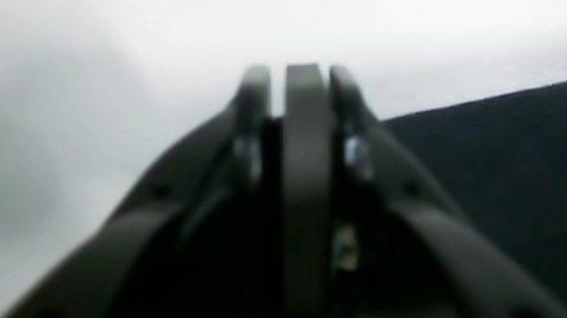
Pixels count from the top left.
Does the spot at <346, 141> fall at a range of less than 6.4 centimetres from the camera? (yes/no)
No

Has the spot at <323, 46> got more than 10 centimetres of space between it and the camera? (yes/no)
Yes

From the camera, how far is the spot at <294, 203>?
9.9 centimetres

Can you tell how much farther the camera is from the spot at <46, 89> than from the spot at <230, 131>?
11.7 centimetres

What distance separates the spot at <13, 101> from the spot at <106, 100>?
3.8 centimetres

